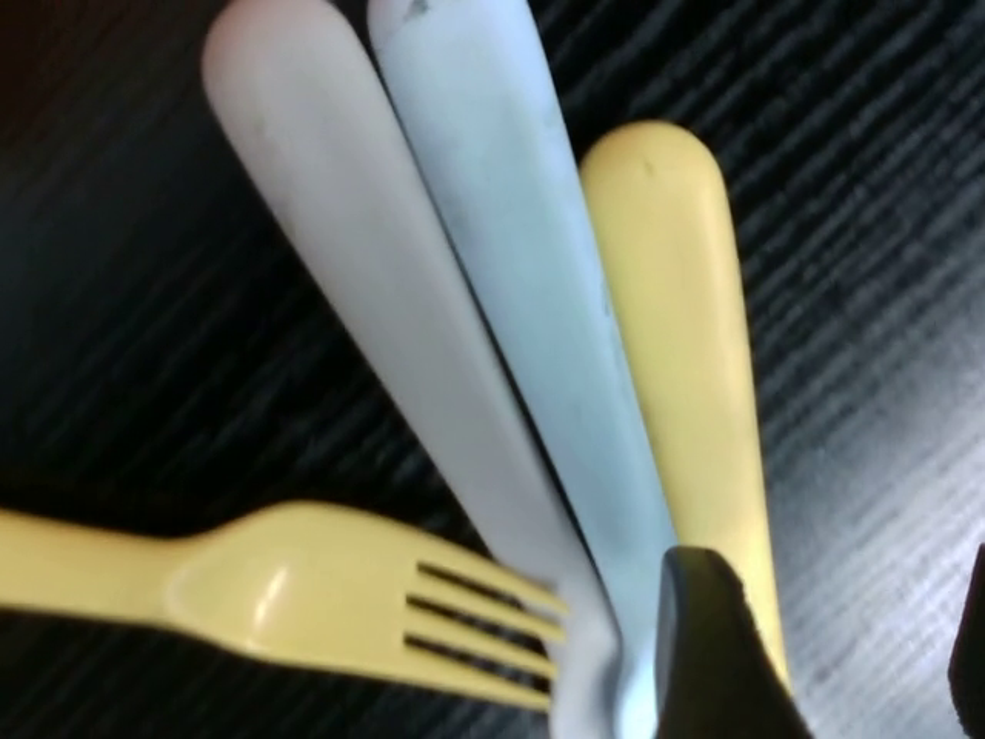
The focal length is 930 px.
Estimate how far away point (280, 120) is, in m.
0.120
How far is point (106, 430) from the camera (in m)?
0.140
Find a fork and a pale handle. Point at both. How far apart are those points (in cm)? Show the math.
Fork: pixel (316, 585), depth ≈ 13.4 cm
Pale handle: pixel (59, 568), depth ≈ 13.0 cm
Difference in the image plane ≈ 3.5 cm
Depth difference = 13.4 - 13.0 = 0.4 cm
Straight-line distance = √(difference in the image plane² + depth difference²) = √(3.5² + 0.4²) = 3.5 cm
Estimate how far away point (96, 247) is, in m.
0.136
